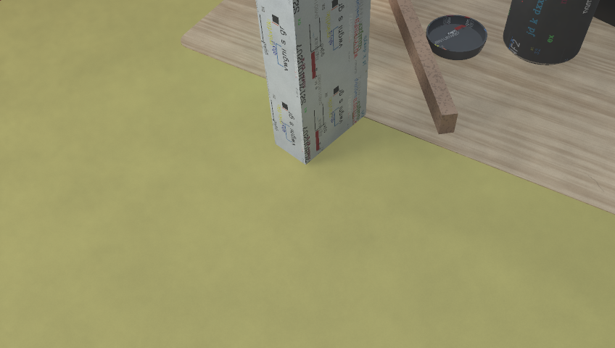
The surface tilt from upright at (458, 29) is 90 degrees.
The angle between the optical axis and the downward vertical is 39 degrees.
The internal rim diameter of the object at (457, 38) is 2.0 in.
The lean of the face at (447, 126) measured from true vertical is 0 degrees.
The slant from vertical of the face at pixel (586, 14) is 1 degree.
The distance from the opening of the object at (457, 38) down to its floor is 0.3 in.
